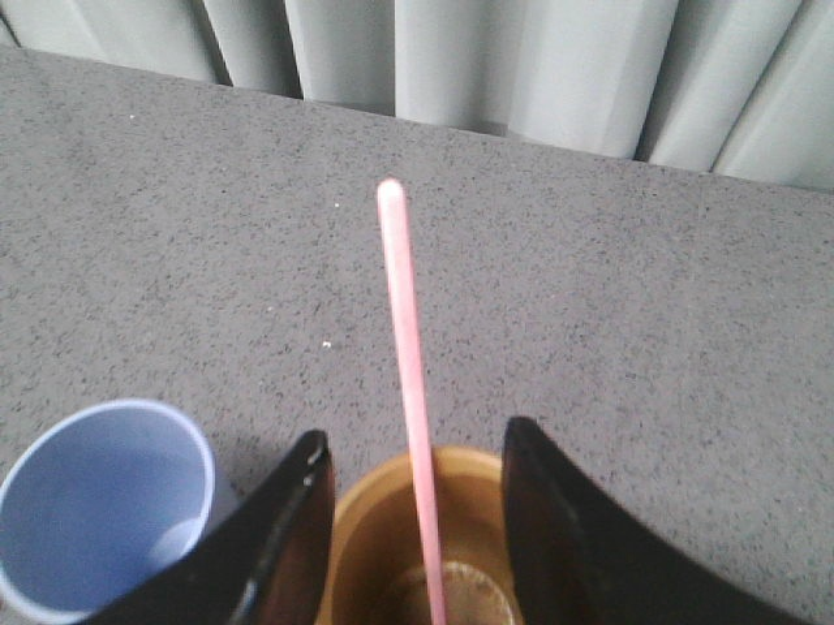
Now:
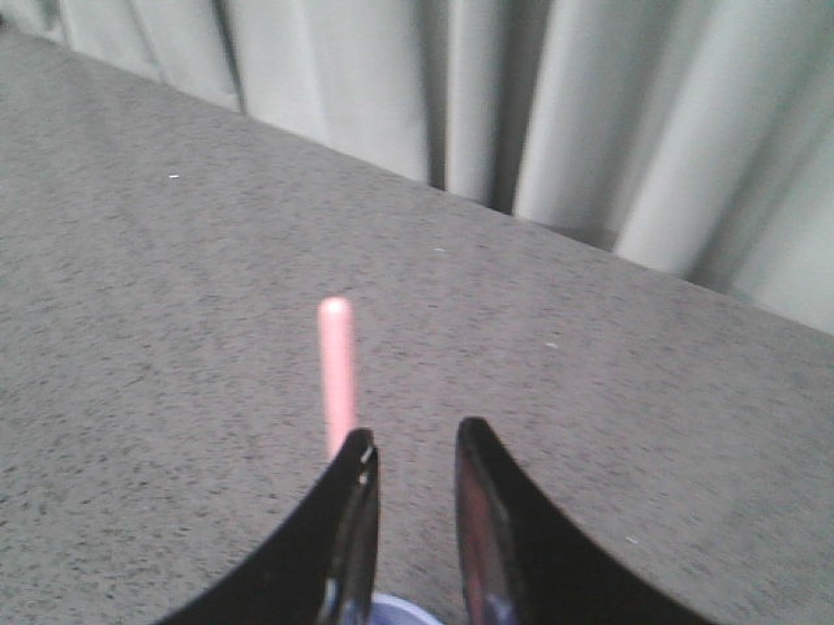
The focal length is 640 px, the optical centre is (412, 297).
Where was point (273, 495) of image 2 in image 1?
[80, 379]
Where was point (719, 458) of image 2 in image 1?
[475, 269]
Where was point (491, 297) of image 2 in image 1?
[277, 174]
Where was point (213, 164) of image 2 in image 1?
out of view
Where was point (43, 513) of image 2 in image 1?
out of view
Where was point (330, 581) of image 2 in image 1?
on the gripper
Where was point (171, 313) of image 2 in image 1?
out of view
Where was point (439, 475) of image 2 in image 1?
[234, 332]
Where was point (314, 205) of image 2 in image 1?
[99, 120]
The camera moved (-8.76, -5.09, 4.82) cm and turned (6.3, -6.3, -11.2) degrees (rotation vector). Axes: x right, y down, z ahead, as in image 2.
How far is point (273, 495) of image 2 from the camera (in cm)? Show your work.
Match in image 1: (80, 379)
Lens distortion: small
With the camera's turn undone = (80, 379) rotated by (-6.3, 6.3, 11.2) degrees = (145, 388)
Parallax in x = 145 − 273 = -128 px
Pixels from centre = 145 − 412 = -267 px
Depth = (focal length × move right − pixels from centre × move ahead) / parallax = (640 × (-8.76) − (-267) × 4.82) / (-128) = (-5606.4 − (-1286.94)) / (-128) = -4319.46 / (-128) = 33.7 cm
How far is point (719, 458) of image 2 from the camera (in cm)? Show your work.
Match in image 1: (475, 269)
Lens distortion: small
With the camera's turn undone = (475, 269) rotated by (-6.3, 6.3, 11.2) degrees = (544, 359)
Parallax in x = 544 − 719 = -175 px
Pixels from centre = 544 − 412 = 132 px
Depth = (focal length × move right − pixels from centre × move ahead) / parallax = (640 × (-8.76) − 132 × 4.82) / (-175) = (-5606.4 − 636.24) / (-175) = -6242.64 / (-175) = 35.7 cm
